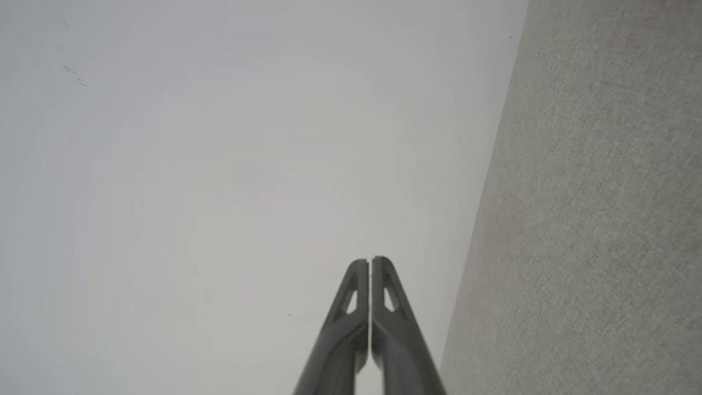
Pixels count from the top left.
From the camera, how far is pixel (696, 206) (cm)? 13.6cm
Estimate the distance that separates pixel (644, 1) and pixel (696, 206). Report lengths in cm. 11.1cm
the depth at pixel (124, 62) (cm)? 49.7cm
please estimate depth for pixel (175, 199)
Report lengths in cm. 58.7cm
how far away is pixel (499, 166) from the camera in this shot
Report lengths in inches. 14.1in
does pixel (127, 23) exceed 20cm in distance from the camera yep
